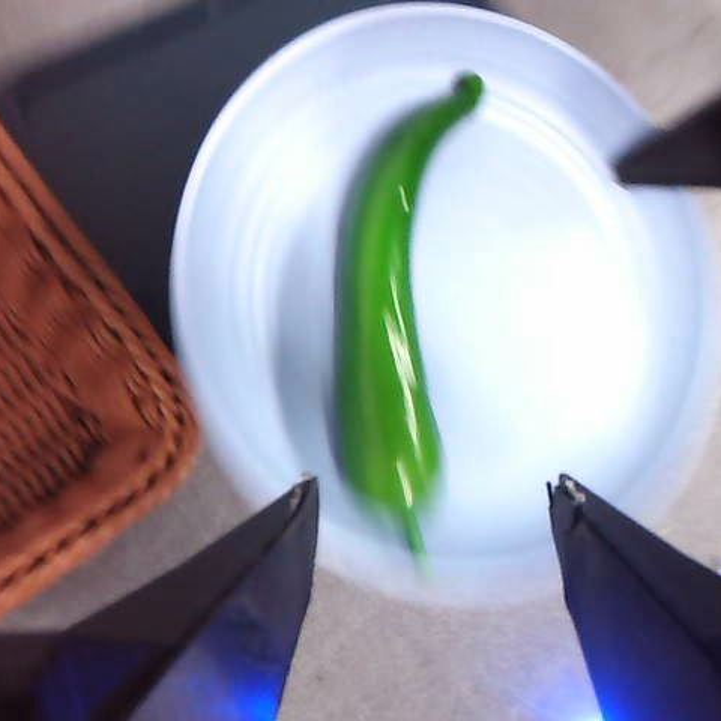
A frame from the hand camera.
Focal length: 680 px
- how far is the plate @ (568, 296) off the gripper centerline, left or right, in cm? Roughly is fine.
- Right: 6 cm.
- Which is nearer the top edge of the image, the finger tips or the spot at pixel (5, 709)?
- The finger tips.
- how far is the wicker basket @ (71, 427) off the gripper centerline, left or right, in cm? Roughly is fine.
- Left: 16 cm.
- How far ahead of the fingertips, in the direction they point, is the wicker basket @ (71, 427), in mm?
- 149 mm.
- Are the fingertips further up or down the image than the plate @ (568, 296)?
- Down.
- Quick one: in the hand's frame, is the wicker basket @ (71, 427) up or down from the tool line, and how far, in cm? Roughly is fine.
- Down: 6 cm.
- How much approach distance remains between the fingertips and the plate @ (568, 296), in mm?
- 183 mm.
